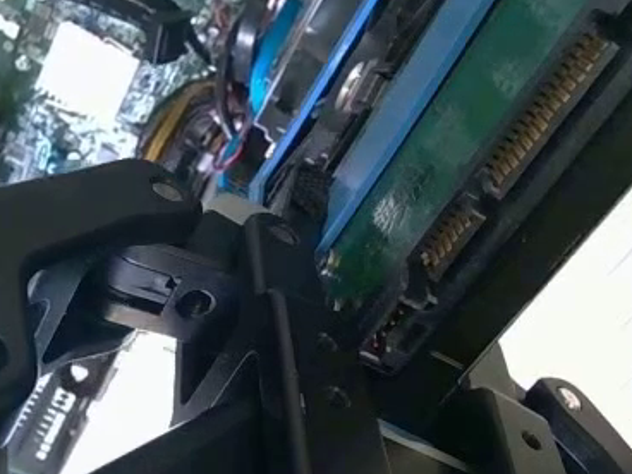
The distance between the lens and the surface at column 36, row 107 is 15 inches.
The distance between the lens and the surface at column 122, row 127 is 15 inches.
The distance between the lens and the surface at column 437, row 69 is 5 inches.
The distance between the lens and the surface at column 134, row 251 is 4 inches.
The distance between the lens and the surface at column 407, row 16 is 6 inches.
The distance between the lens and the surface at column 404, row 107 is 5 inches.
